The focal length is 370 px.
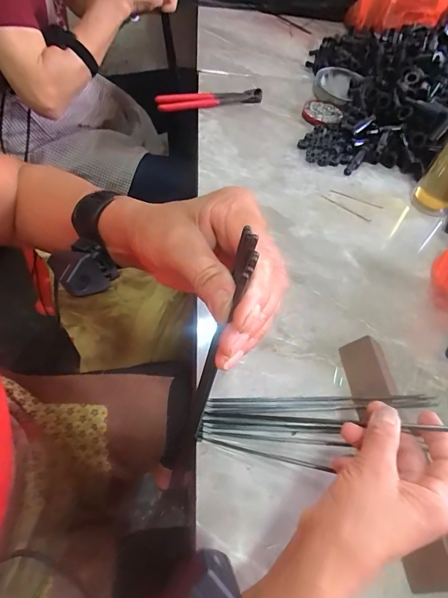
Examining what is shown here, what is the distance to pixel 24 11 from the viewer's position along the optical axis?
619 mm

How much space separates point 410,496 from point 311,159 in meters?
0.536

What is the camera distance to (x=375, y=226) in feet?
1.840

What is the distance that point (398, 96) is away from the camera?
66.9 cm

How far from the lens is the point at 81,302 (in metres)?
0.768

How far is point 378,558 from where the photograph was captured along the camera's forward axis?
0.222 metres

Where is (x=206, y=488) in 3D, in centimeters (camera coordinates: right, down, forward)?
(-1.5, 16.5, 32.5)

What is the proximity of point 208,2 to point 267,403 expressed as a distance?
3.736 ft

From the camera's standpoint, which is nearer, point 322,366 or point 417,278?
point 322,366

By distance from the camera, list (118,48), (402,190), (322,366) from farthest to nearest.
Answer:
(118,48), (402,190), (322,366)

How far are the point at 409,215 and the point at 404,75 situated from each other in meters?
0.296

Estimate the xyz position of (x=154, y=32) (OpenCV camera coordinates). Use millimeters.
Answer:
(-242, -924, 1297)

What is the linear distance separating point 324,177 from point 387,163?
0.410ft

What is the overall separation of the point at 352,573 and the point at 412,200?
552mm

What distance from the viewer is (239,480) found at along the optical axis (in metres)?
0.332

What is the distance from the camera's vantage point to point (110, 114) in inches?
37.74

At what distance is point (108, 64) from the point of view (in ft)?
4.874

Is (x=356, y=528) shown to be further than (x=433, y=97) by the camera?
No

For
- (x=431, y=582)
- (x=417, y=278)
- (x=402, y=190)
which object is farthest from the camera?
(x=402, y=190)

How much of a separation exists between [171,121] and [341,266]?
32.96 inches

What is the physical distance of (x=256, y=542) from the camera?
303 mm

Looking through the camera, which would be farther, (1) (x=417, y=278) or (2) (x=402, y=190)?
(2) (x=402, y=190)

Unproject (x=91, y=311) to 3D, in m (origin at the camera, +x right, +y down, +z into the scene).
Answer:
(-0.276, 0.026, 0.780)
